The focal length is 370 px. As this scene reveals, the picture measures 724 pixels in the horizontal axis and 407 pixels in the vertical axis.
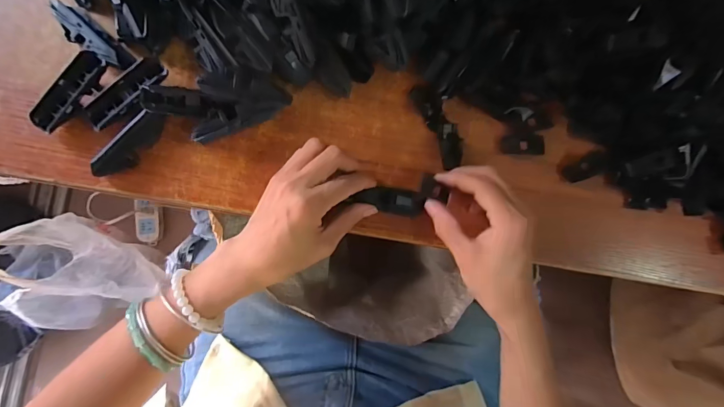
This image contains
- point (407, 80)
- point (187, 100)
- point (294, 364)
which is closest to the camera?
point (187, 100)

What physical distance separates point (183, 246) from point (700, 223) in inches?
21.12

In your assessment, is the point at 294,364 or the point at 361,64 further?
the point at 294,364

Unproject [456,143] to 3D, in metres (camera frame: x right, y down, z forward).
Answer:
(0.083, -0.053, 0.328)

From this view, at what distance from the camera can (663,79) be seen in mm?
306

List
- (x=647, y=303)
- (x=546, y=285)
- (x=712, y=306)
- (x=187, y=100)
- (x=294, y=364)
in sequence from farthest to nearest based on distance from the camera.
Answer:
(x=546, y=285), (x=647, y=303), (x=712, y=306), (x=294, y=364), (x=187, y=100)

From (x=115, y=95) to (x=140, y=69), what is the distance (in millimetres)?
29

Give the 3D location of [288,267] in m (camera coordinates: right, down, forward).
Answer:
(-0.055, 0.048, 0.278)

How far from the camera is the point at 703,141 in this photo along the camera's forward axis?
31.6cm

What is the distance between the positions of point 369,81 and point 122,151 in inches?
8.40

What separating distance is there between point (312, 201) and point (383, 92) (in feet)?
0.443

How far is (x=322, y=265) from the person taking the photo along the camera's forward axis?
1.591ft

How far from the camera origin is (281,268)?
276 millimetres

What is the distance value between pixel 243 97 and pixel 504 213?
222 millimetres

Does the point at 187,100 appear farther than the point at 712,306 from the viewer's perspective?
No

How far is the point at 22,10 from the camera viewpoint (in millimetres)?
317

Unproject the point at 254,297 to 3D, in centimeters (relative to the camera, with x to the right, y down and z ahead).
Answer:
(-12.0, 10.6, 41.8)

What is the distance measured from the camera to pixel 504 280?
27.3cm

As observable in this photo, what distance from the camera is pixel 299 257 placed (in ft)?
0.912

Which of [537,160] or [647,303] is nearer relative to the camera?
[537,160]

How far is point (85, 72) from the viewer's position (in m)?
0.296

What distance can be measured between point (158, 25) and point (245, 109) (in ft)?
0.352

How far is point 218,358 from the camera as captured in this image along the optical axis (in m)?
0.398
